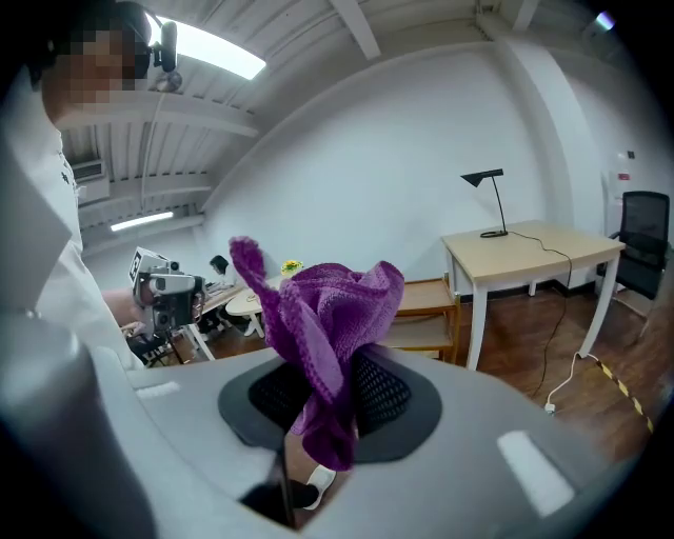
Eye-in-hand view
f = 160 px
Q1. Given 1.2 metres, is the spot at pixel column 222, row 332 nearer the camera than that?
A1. No

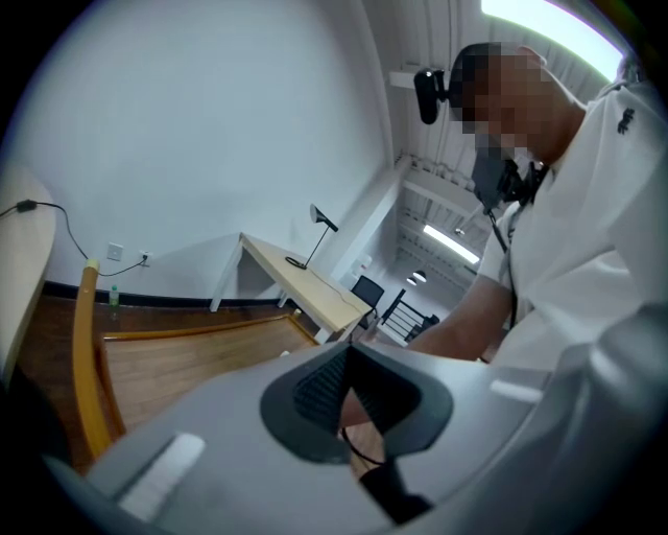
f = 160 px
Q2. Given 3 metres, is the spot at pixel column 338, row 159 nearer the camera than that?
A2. Yes

